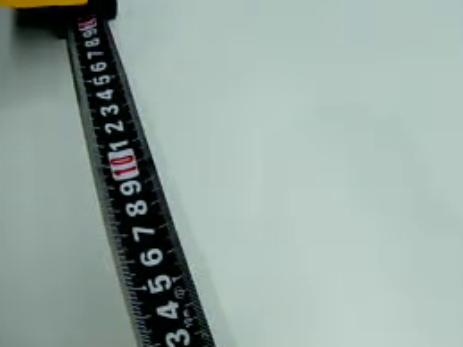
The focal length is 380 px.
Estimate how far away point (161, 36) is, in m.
0.183
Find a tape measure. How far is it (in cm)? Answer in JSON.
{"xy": [168, 317], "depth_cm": 11.4}
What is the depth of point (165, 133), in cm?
16.3
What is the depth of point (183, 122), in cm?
16.4
